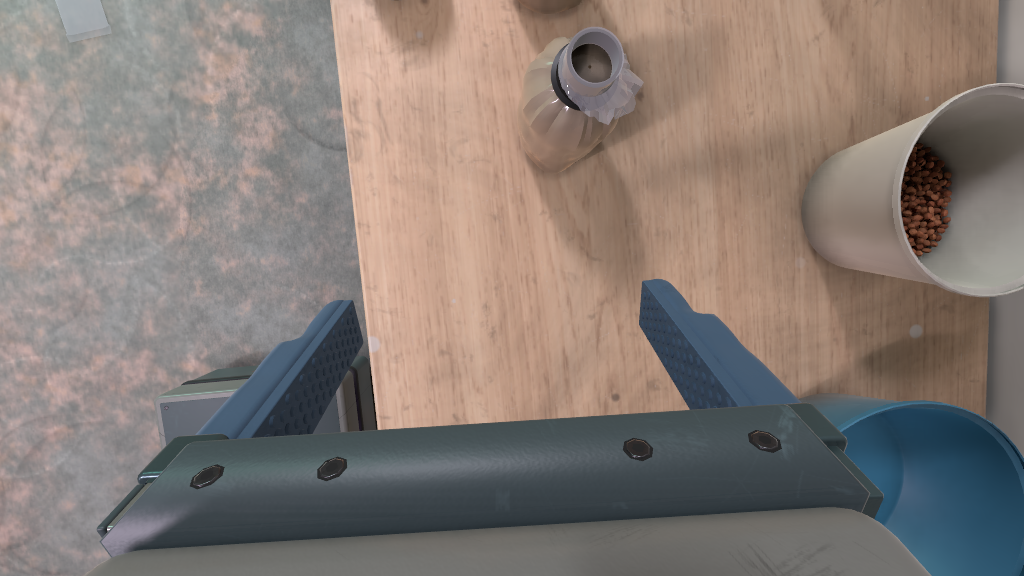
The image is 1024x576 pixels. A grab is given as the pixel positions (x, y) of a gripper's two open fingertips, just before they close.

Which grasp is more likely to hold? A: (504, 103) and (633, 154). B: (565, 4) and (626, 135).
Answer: B

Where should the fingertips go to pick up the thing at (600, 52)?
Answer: [[515, 60], [647, 101]]

